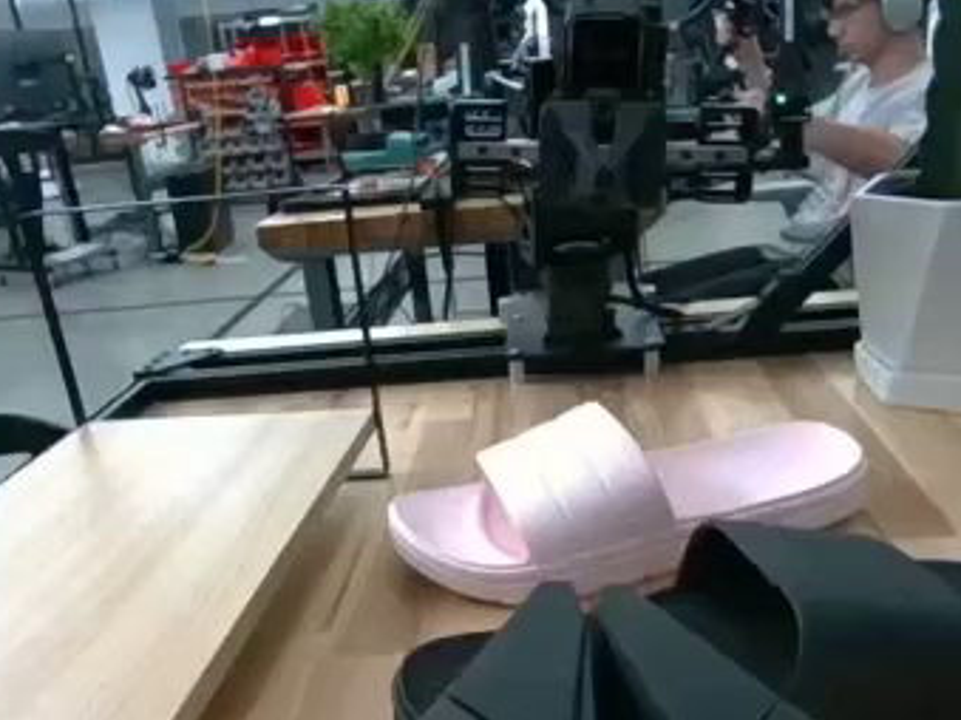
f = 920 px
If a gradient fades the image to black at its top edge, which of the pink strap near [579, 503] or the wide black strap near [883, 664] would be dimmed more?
The pink strap
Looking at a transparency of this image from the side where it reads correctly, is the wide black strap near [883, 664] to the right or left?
Right
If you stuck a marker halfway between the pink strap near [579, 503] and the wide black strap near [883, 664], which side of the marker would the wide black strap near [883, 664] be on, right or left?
Right
